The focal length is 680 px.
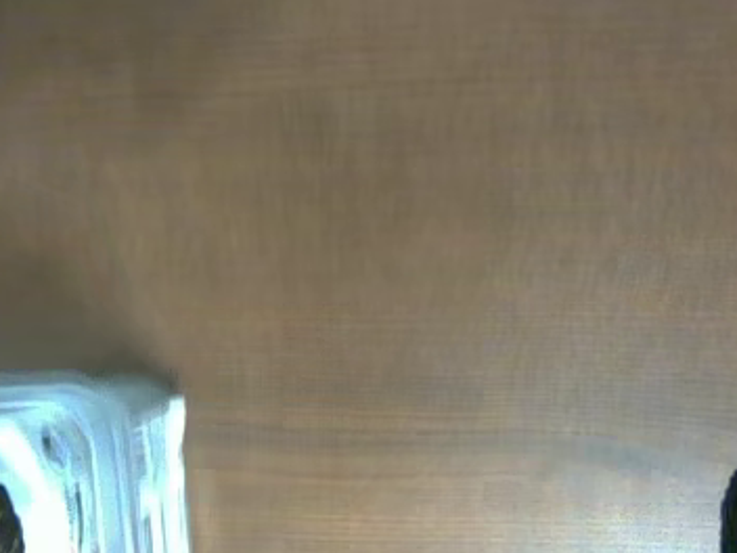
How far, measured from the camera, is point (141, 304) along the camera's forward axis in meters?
0.310

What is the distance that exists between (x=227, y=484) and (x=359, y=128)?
0.172 metres

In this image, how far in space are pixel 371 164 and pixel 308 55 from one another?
59 millimetres

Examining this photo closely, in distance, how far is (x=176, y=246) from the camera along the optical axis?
31.1 cm

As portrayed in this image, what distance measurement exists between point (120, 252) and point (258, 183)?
7.2 cm

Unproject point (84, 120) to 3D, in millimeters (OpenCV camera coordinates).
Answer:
(-134, -74, 316)

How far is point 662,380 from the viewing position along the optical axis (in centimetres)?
29.9

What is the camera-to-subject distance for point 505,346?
0.303 m

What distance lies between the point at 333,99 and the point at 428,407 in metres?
0.146

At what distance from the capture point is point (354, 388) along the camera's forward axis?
305 millimetres

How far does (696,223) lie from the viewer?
0.990 feet

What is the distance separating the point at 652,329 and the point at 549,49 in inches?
5.22

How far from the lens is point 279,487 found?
11.98 inches

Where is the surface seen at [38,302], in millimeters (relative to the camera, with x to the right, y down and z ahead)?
(-155, 12, 313)

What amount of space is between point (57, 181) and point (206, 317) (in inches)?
3.81

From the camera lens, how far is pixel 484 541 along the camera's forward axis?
0.982ft

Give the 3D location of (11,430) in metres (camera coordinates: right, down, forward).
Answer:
(-0.114, 0.049, 0.211)

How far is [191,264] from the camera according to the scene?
1.018 ft
